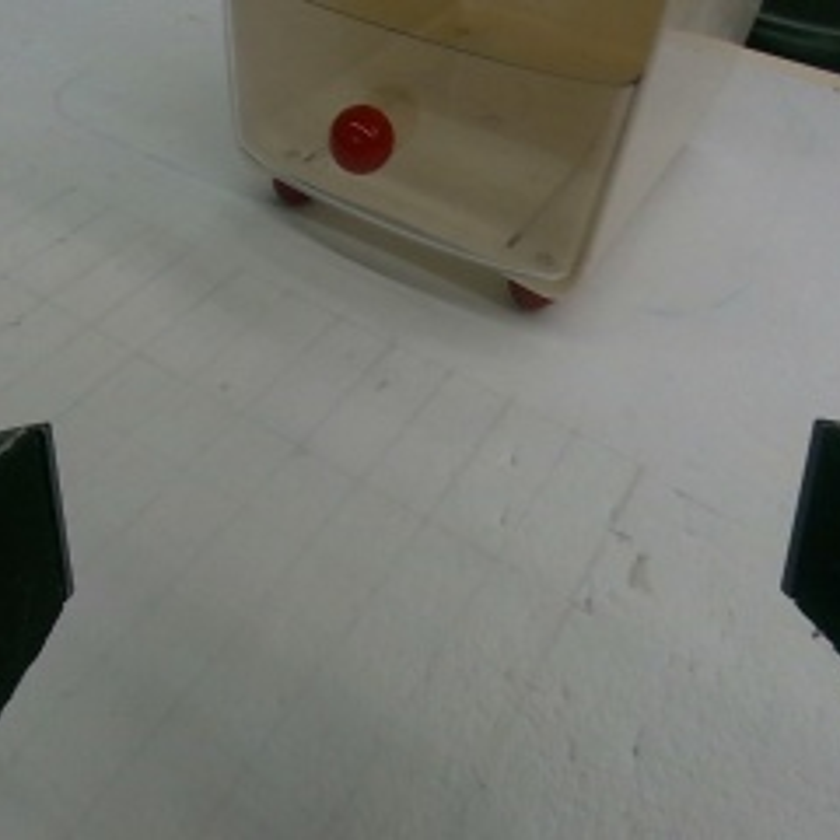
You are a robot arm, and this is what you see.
Input: I need the width of the red knob. Tell me briefly.
Output: Just about 1.6 centimetres.
